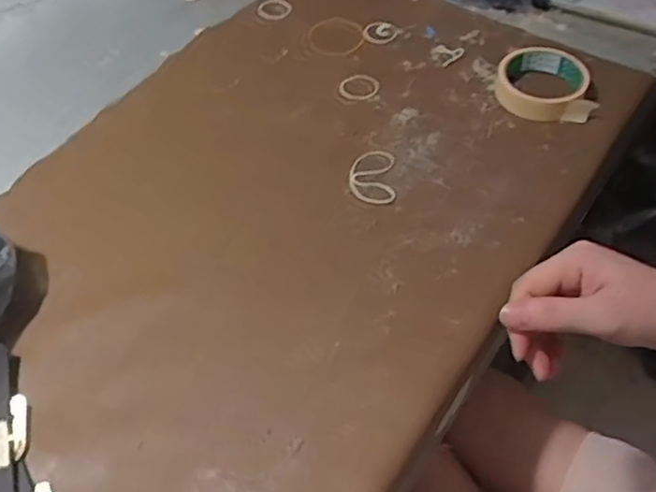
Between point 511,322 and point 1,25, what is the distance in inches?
29.37

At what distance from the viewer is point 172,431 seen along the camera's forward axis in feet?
1.705

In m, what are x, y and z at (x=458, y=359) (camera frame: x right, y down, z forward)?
(0.102, 0.089, 0.542)

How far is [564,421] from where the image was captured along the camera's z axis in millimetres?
687

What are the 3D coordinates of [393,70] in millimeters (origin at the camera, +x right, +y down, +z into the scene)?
(73, -195, 765)

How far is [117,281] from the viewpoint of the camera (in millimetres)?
630

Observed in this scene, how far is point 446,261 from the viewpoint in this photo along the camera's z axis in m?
0.597

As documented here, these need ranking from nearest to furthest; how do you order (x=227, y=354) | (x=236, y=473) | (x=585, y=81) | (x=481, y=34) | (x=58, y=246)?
1. (x=236, y=473)
2. (x=227, y=354)
3. (x=58, y=246)
4. (x=585, y=81)
5. (x=481, y=34)

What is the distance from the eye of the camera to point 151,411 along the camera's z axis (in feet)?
1.756

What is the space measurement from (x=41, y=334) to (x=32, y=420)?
82 mm

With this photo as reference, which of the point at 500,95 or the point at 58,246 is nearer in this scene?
the point at 58,246

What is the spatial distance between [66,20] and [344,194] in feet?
1.504

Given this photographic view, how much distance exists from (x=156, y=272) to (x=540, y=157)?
38.1cm

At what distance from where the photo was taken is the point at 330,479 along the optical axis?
1.559ft

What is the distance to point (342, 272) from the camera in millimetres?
603

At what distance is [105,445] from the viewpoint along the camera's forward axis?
0.509 m

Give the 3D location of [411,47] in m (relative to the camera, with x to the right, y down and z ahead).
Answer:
(0.095, -0.227, 0.786)

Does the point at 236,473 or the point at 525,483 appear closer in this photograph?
the point at 236,473

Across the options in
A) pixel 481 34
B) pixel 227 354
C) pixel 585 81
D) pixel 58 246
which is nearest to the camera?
pixel 227 354

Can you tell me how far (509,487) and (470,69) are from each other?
1.445 feet

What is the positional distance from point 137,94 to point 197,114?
2.91 inches

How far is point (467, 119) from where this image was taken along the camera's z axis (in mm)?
704

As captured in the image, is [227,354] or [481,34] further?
[481,34]
